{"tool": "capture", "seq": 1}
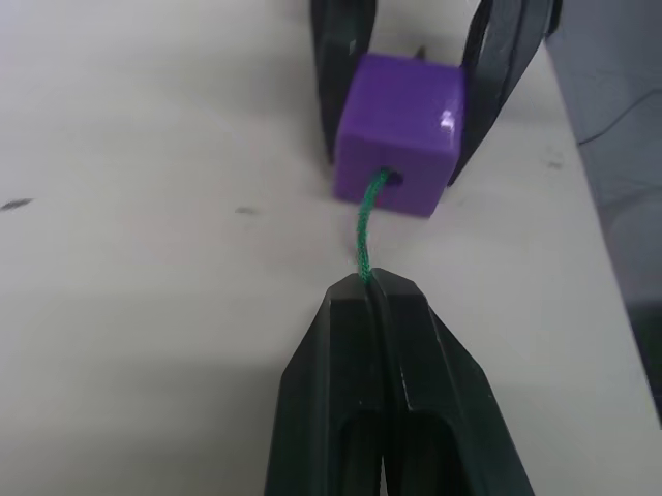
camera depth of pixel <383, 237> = 11.2 centimetres.
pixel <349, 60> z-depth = 10.8 centimetres.
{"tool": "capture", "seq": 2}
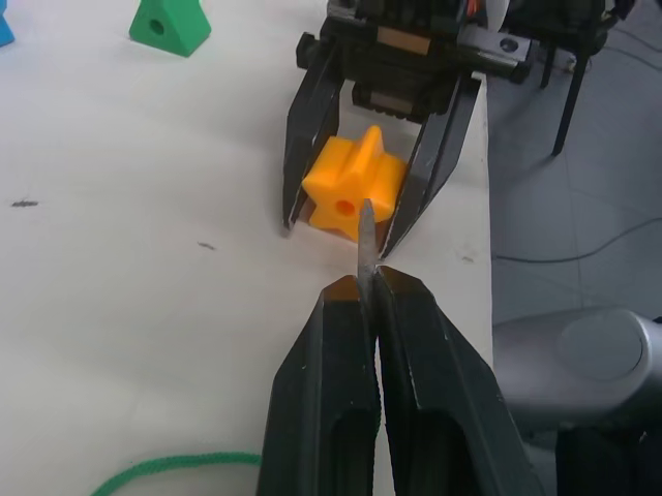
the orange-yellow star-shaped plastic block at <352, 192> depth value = 13.6 centimetres.
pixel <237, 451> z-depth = 10.5 centimetres.
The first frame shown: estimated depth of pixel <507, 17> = 10.0 centimetres.
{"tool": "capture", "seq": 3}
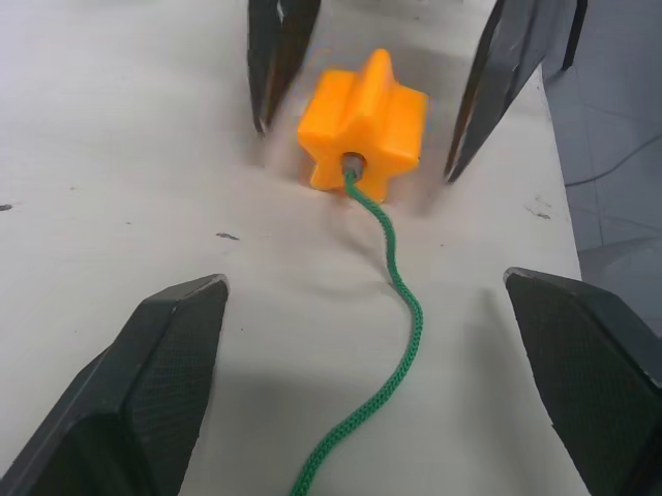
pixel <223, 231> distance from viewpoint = 11.2 centimetres.
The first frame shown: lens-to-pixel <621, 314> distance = 10.8 centimetres.
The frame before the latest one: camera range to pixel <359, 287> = 9.1 centimetres.
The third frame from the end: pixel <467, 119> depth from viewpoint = 11.0 centimetres.
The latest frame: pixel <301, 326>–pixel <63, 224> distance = 7.1 centimetres.
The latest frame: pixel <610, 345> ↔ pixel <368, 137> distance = 6.7 centimetres.
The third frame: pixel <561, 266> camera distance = 11.7 centimetres.
